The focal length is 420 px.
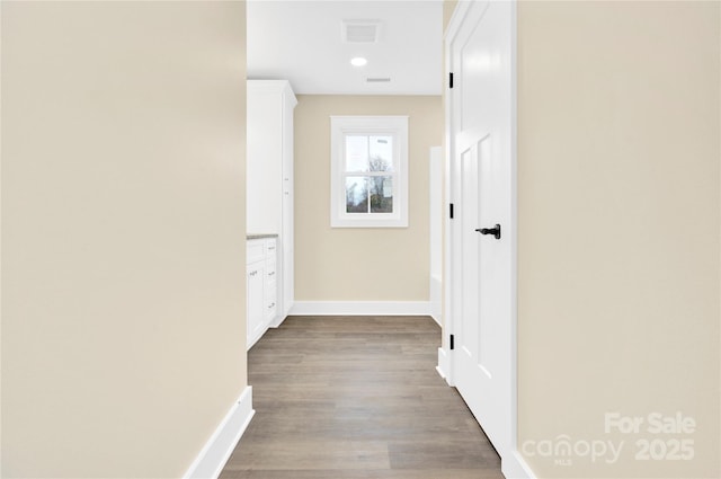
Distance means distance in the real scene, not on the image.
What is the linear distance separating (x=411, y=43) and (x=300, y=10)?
92 centimetres

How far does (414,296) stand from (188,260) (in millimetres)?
3441

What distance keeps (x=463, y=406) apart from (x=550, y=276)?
3.58 ft

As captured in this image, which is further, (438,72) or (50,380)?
(438,72)

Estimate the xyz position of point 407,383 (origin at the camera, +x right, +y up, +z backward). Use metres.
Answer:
(0.26, -0.79, -2.29)

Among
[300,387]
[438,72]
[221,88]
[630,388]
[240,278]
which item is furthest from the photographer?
[438,72]

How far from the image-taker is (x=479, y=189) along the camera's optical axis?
181 centimetres

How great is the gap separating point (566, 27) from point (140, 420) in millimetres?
1374

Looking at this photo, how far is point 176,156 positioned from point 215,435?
93 centimetres

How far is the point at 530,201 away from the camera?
127 centimetres

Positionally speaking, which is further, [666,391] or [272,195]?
[272,195]

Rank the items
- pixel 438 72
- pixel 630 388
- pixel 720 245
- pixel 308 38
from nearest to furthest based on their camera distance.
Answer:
1. pixel 720 245
2. pixel 630 388
3. pixel 308 38
4. pixel 438 72

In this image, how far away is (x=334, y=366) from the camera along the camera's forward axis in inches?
102

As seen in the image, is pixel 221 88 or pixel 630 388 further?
pixel 221 88

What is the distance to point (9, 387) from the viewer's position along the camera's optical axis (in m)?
0.59

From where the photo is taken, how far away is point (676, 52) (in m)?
0.68

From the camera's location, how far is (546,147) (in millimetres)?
1154

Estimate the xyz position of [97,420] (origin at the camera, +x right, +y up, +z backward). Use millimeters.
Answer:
(-491, -338, -777)

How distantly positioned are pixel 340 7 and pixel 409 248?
2.44 meters

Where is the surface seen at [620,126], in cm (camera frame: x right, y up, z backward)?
(52, 22, -83)

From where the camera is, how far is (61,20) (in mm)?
686

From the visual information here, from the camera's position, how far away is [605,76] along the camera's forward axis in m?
0.88

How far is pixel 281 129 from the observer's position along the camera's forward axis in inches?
152
